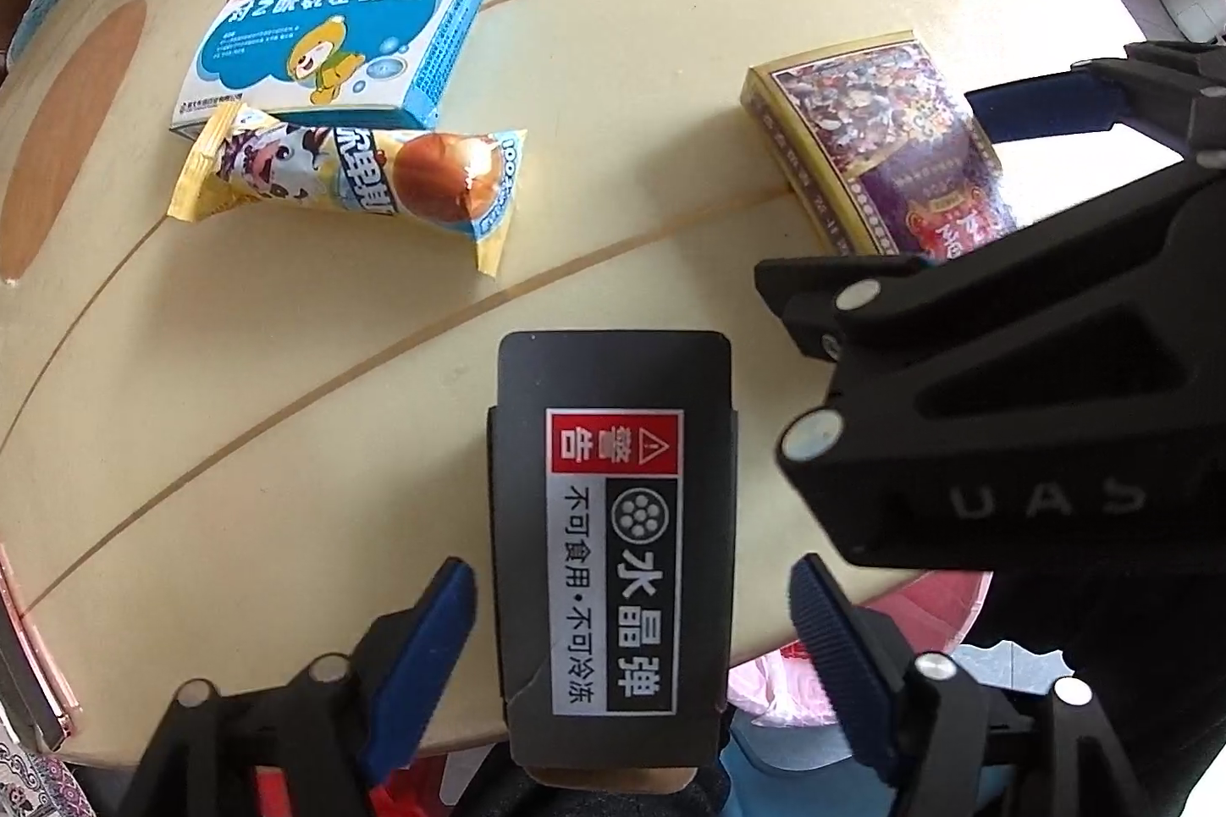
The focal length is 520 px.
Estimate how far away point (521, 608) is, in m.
0.10
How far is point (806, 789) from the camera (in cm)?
40.1
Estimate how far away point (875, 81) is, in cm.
10.2
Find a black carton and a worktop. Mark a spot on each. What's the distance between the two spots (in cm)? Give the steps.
Black carton: pixel (615, 541), depth ≈ 10.5 cm
Worktop: pixel (314, 361), depth ≈ 13.0 cm
Gap in the image plane ≈ 9.9 cm
Depth gap = 13.0 - 10.5 = 2.5 cm
Straight-line distance = sqrt(gap in the image plane^2 + depth gap^2) = sqrt(9.9^2 + 2.5^2) = 10.2 cm
